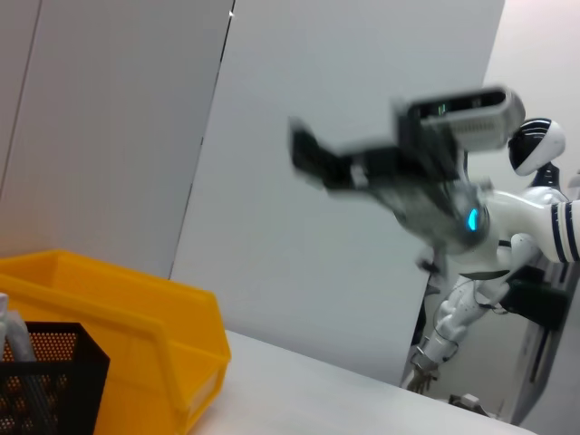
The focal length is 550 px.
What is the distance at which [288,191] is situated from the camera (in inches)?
34.41

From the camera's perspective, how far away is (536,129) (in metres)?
1.97

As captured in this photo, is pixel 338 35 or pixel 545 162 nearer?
pixel 338 35

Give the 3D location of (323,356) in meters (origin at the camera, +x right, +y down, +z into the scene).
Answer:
(0.062, 0.216, 0.869)

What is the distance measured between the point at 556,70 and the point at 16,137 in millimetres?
2451

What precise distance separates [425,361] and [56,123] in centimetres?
171.5

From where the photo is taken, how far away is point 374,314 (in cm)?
85.4

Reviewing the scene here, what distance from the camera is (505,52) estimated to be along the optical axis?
2468 millimetres

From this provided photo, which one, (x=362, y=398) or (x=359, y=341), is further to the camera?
(x=359, y=341)

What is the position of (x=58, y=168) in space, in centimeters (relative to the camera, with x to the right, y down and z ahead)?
(-23.4, -5.4, 57.9)

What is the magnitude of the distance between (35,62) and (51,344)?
0.852 ft

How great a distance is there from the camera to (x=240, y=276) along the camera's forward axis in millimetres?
892

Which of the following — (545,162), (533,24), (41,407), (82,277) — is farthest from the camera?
(533,24)

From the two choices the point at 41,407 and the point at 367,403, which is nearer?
the point at 41,407

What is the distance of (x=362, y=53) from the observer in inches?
33.02

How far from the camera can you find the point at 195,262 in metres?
0.91

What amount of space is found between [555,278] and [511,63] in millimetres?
1049

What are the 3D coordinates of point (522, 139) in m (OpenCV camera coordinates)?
(0.850, -0.287, 1.982)

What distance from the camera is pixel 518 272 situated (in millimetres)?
1907

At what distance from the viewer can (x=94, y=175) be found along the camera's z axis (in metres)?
0.64

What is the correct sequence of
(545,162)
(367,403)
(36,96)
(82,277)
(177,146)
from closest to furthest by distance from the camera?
1. (36,96)
2. (82,277)
3. (367,403)
4. (177,146)
5. (545,162)

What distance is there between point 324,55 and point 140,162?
0.33m

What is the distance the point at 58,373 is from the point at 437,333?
176.2 cm
